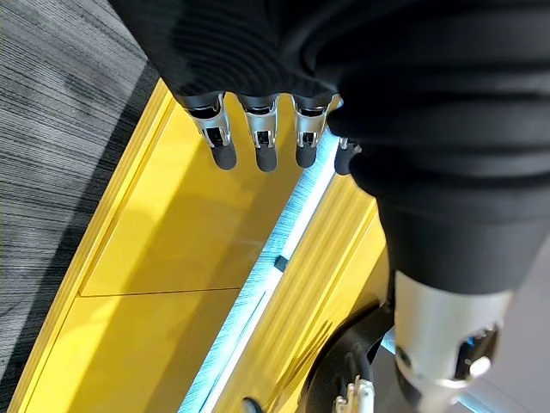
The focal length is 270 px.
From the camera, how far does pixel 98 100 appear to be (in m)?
0.491

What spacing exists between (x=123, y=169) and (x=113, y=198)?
0.141ft

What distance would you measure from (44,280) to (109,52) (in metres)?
0.441

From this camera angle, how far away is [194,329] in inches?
24.12

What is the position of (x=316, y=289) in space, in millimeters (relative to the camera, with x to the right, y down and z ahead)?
(24, 45, 179)

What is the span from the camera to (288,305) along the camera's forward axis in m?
0.189

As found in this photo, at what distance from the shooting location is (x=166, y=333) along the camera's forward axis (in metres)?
0.541

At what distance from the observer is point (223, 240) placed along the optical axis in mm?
580

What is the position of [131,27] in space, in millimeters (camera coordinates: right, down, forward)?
(-37, -49, 68)

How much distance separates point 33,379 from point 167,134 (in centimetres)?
40.2

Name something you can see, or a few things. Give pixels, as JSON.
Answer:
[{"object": "yellow shelf", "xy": [171, 257]}]

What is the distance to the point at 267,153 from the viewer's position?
0.169 metres

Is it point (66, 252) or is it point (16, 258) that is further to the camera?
point (66, 252)

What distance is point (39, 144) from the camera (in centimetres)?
44.4

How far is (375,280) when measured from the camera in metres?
0.237

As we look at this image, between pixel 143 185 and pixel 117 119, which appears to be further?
pixel 117 119

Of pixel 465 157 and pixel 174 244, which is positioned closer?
pixel 465 157

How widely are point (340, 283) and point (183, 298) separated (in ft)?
1.480
